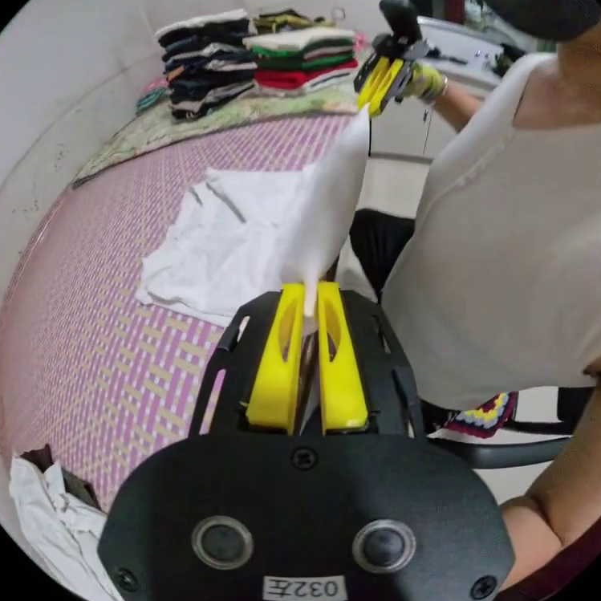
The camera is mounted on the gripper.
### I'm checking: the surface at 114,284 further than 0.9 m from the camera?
Nope.

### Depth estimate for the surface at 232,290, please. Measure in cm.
In camera coordinates, the surface at 232,290 has a depth of 38.6 cm.

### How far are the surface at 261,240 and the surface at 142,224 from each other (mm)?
Measured in 3D, the distance from the surface at 261,240 to the surface at 142,224 is 461 mm.

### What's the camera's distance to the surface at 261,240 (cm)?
The camera sees the surface at 261,240 at a depth of 42.5 cm.

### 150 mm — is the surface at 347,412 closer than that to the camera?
Yep.

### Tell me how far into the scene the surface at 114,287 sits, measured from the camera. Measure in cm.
The surface at 114,287 appears at a camera distance of 50.0 cm.

